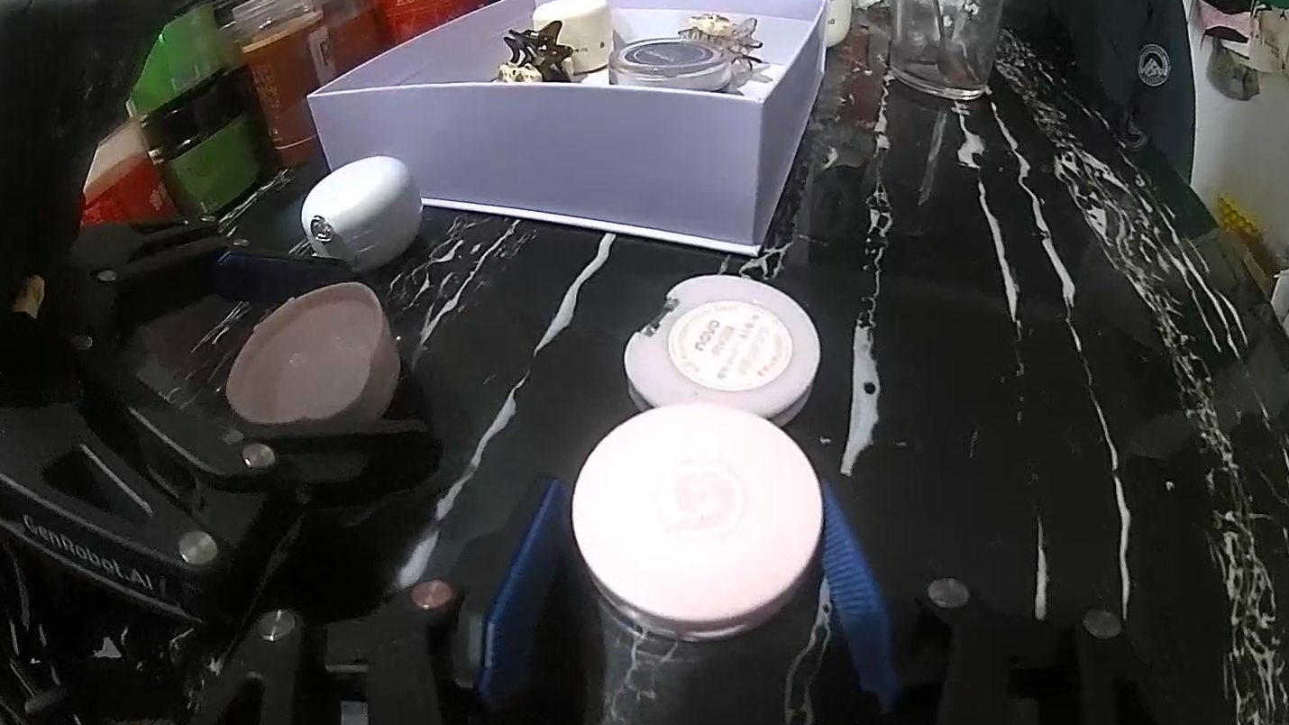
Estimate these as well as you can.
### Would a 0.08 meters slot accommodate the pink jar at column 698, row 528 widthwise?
Yes.

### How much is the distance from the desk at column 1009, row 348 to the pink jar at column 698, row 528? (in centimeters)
12.7 centimeters.

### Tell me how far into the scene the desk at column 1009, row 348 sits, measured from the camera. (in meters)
0.163 meters.

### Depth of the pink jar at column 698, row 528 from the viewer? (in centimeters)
10.2 centimeters.

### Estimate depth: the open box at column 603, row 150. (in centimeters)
18.5 centimeters.

